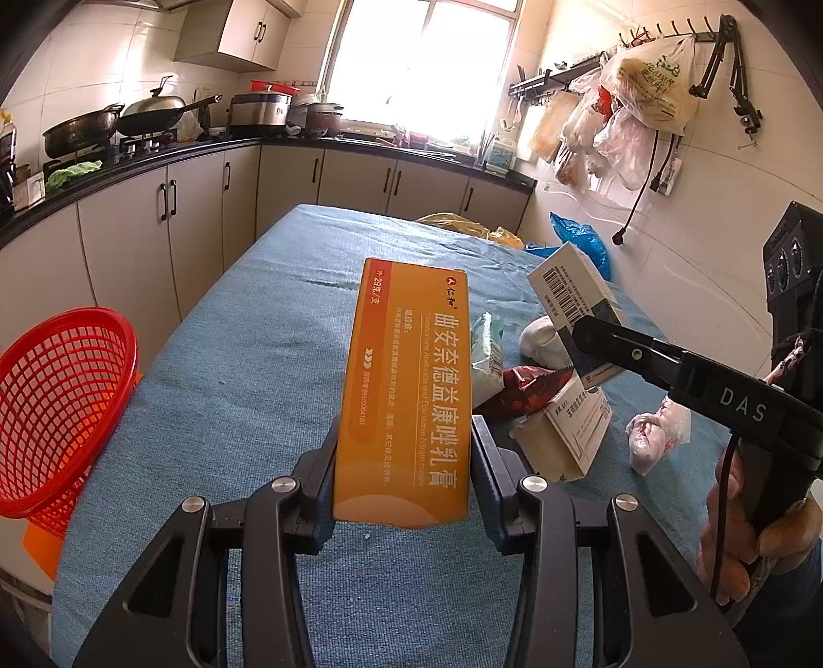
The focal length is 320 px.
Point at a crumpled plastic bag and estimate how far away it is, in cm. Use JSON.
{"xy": [659, 432], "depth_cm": 18.1}
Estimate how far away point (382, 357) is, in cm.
11.0
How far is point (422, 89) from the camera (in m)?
1.578
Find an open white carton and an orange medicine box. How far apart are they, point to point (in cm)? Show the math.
Open white carton: pixel (571, 432), depth ≈ 17.3 cm
Orange medicine box: pixel (408, 391), depth ≈ 10.6 cm
Offset in the image plane ≈ 10.9 cm
Depth offset = 17.3 - 10.6 = 6.7 cm
Total distance = √(offset in the image plane² + depth offset²) = √(10.9² + 6.7²) = 12.8 cm
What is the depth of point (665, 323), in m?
0.581
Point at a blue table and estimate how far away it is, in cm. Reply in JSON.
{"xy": [246, 370], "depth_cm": 18.9}
